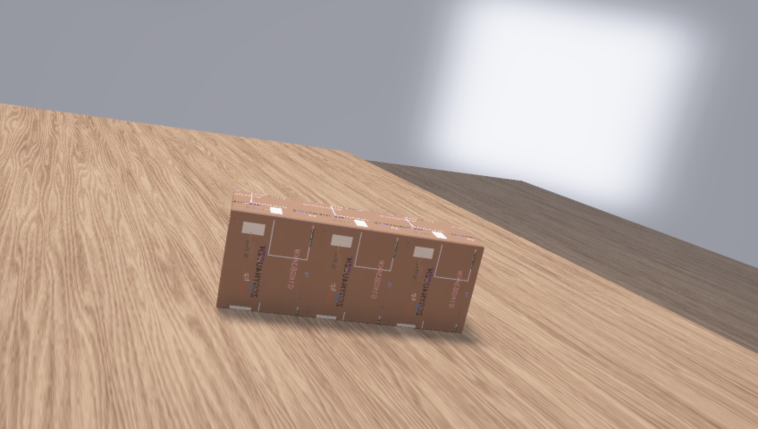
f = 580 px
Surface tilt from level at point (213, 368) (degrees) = 0
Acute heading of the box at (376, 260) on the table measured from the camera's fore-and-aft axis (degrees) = 75
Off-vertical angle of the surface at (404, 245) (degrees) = 0
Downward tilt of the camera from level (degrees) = 13
